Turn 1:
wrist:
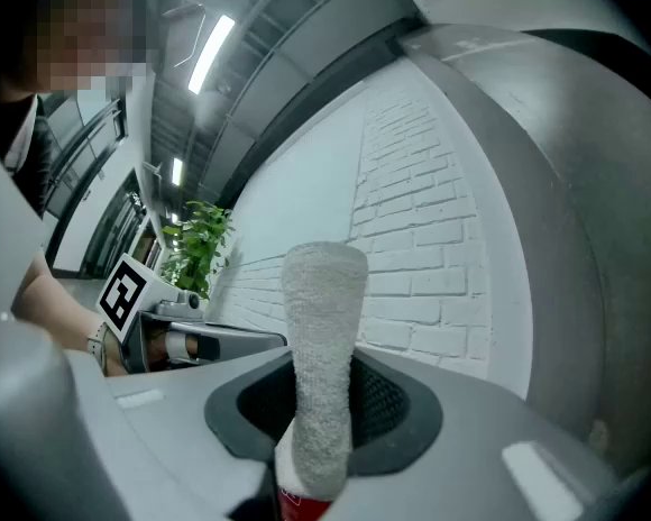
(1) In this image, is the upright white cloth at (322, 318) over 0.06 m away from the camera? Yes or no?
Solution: yes
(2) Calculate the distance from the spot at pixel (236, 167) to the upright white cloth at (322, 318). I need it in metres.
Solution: 3.616
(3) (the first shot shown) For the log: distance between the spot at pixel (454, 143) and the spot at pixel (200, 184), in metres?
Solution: 4.525
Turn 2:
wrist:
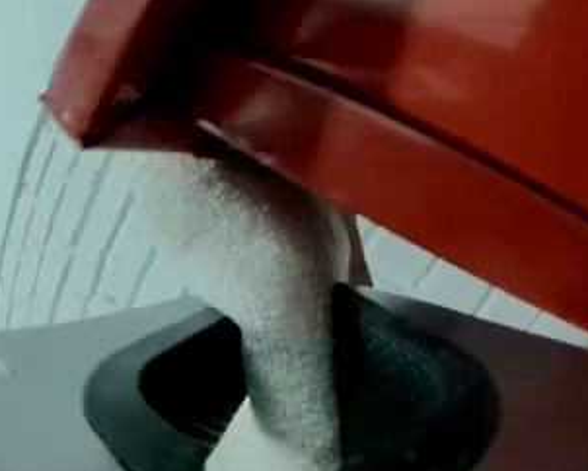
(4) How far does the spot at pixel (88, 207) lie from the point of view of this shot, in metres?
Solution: 0.362
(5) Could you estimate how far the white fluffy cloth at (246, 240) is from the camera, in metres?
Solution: 0.088
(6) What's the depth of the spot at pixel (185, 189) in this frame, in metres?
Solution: 0.089
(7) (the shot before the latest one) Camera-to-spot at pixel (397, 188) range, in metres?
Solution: 0.509
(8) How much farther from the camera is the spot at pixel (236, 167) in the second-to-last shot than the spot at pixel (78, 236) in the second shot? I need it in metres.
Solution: 2.375
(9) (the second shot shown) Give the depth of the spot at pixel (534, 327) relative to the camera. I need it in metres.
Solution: 0.256
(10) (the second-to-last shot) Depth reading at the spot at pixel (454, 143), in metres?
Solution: 0.401
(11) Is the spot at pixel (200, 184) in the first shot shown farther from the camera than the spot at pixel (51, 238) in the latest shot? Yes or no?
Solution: yes
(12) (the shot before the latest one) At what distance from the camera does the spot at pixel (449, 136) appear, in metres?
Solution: 0.419
